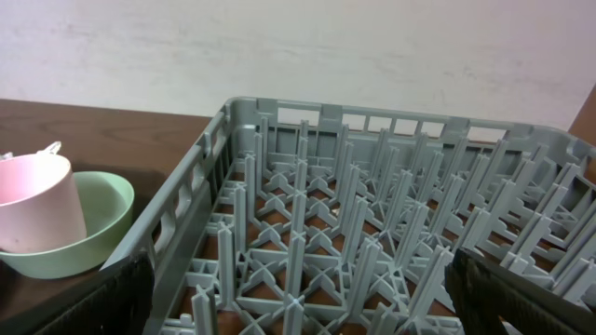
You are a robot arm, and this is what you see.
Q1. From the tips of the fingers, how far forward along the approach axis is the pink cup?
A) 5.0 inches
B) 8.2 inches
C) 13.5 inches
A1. A

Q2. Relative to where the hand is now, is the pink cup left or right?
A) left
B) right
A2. A

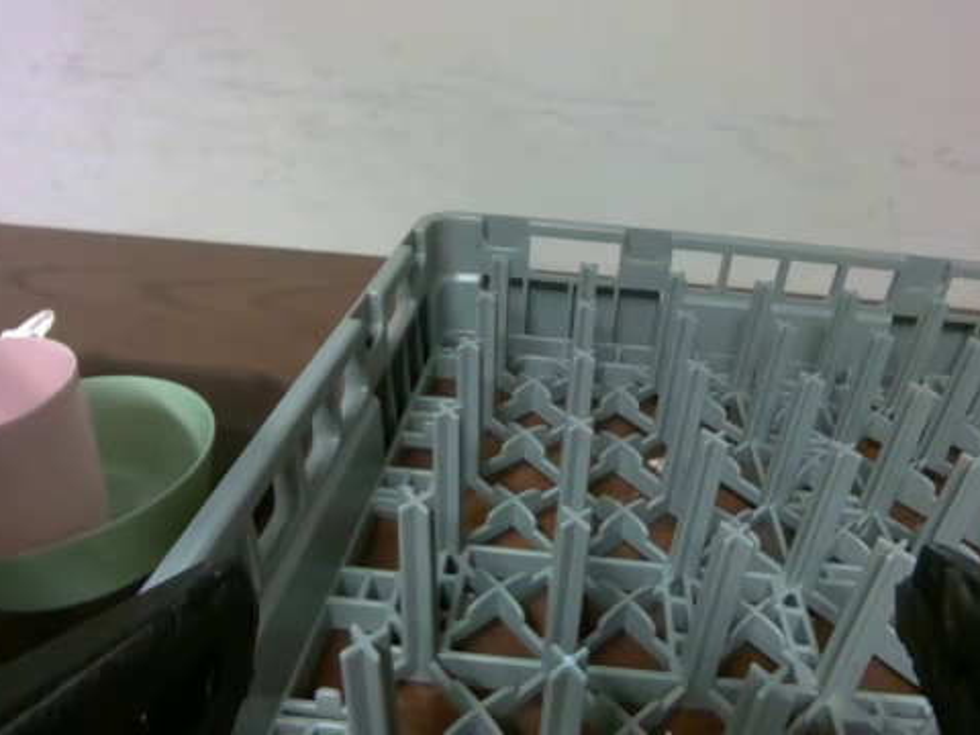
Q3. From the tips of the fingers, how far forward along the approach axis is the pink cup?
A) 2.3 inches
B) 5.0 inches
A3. B

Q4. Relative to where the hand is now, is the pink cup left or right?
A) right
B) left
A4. B

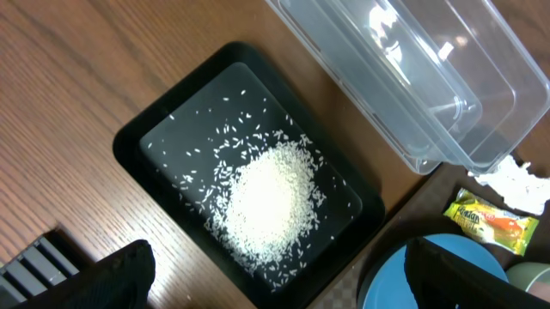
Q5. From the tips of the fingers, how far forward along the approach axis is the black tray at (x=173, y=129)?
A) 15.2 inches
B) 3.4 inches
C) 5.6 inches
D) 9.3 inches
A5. D

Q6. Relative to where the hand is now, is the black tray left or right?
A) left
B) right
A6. A

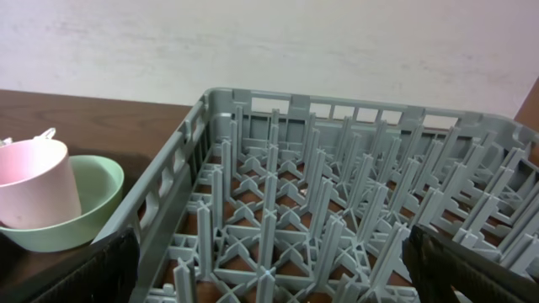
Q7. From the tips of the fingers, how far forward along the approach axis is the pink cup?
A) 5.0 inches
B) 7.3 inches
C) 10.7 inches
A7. A

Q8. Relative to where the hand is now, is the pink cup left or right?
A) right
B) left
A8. B

